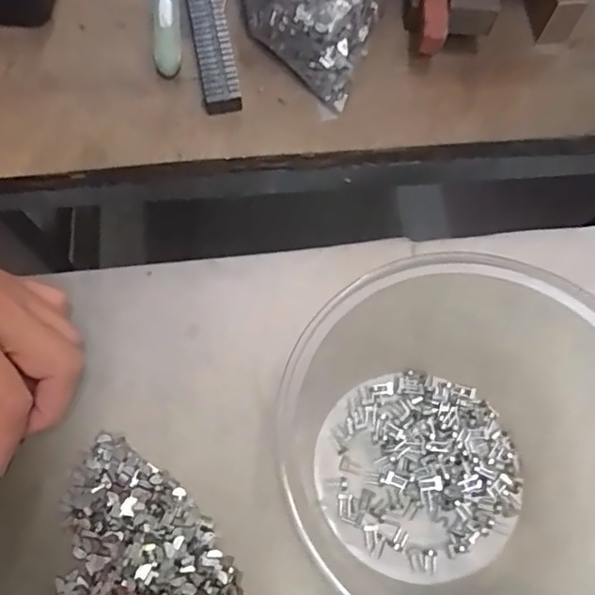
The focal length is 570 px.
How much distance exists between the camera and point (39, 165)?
29.0 cm

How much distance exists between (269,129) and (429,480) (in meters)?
0.193

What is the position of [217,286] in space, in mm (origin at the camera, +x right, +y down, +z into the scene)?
(-42, -5, 297)

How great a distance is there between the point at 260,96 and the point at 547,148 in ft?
0.497

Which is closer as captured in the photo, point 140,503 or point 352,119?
point 140,503

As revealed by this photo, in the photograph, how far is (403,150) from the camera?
0.307 m

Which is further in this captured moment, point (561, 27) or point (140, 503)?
point (561, 27)

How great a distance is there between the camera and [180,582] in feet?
0.752

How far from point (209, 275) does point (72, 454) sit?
11.3cm

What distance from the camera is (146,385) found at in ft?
0.888

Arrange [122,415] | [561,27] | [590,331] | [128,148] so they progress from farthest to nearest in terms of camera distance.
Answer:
1. [561,27]
2. [128,148]
3. [122,415]
4. [590,331]

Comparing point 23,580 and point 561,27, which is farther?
point 561,27

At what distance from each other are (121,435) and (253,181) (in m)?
0.172

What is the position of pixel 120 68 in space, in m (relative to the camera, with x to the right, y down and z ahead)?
(-0.095, -0.122, 0.313)

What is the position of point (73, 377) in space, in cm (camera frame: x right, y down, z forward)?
(-10.0, 3.6, 24.6)

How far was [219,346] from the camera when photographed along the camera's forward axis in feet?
0.930

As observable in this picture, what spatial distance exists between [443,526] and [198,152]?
0.215m

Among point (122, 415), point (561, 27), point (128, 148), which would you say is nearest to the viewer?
point (122, 415)

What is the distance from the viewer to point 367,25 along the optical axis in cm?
29.9

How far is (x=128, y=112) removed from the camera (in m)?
0.301

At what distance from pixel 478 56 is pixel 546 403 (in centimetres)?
18.8

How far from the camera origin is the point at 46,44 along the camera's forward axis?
1.044 feet

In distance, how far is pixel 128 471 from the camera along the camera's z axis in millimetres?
251
